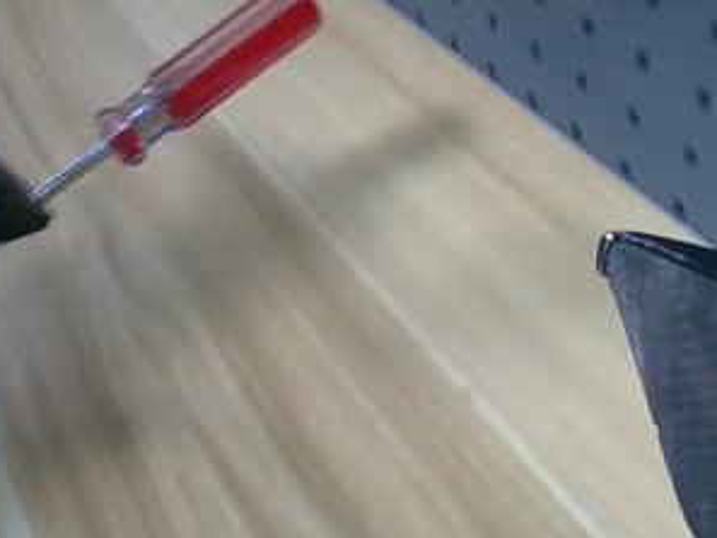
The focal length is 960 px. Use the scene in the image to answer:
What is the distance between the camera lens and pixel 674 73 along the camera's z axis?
1.034 feet

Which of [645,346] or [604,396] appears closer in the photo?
[645,346]

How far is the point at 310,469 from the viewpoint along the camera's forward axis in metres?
0.297

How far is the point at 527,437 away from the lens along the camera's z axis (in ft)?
0.986

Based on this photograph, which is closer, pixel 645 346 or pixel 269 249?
pixel 645 346

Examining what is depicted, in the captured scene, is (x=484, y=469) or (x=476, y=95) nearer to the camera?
(x=484, y=469)

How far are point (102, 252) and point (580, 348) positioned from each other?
0.583 feet

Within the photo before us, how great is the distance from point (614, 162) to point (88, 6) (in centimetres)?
28.4

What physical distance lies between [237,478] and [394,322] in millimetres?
76

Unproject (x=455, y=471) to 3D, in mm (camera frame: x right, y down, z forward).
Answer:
(27, 59, 294)

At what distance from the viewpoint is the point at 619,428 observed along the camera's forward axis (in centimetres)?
30.2

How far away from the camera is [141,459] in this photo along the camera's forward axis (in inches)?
12.04

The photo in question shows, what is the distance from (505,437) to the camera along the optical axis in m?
0.301

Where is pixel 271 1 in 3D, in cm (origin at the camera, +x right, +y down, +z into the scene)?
(-3.0, -9.3, 32.3)

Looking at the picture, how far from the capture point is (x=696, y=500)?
0.315 ft

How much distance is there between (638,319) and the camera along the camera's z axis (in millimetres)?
106

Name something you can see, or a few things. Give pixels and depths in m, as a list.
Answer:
- screwdriver (201, 73): 0.318 m

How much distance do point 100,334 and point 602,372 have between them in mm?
170
